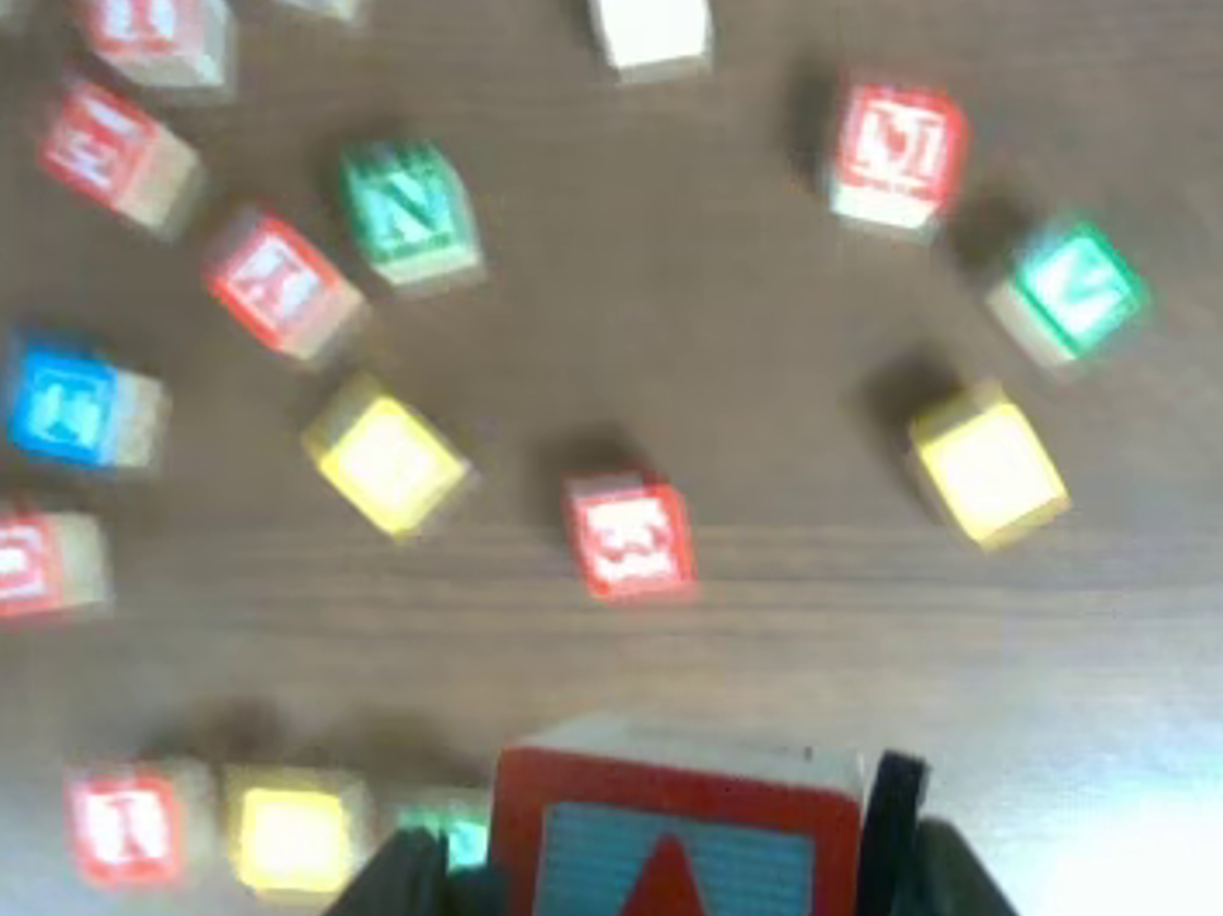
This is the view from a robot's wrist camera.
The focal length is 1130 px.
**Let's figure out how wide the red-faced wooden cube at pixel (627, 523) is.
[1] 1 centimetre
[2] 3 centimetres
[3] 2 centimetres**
2

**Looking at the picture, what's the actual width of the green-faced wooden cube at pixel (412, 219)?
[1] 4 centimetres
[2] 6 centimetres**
1

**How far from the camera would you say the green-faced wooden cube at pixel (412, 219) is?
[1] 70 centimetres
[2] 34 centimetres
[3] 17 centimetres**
2

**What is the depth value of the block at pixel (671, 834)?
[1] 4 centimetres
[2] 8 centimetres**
2

